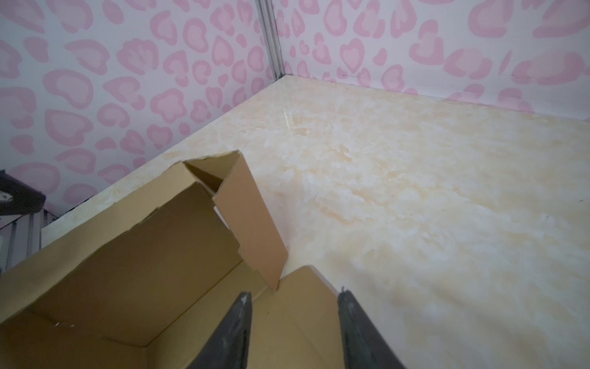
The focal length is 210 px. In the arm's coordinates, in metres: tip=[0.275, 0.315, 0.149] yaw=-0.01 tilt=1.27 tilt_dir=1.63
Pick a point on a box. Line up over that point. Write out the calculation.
Box: pixel (123, 296)
Going straight down, the gripper lands at: (325, 359)
Offset right in the image ≈ -0.173 m
Offset up in the image ≈ 0.035 m
Image right, in the arm's axes = (cos(yaw), sin(yaw)) = (cos(-0.01), sin(-0.01)) = (1.000, -0.010)
Image up, in the arm's axes = (-sin(yaw), cos(yaw)) = (0.010, 1.000)
Move = offset right * image right + offset up * image up = -0.173 * (1.000, -0.010) + 0.035 * (0.010, 1.000) = (-0.173, 0.037) m
Goal = tip + move = (0.275, 0.315) + (-0.173, 0.037) = (0.102, 0.352) m
Distance to move = sqrt((-0.173)^2 + 0.037^2) = 0.177 m
Lined up already (within 0.02 m)? 0.177 >= 0.02, so no
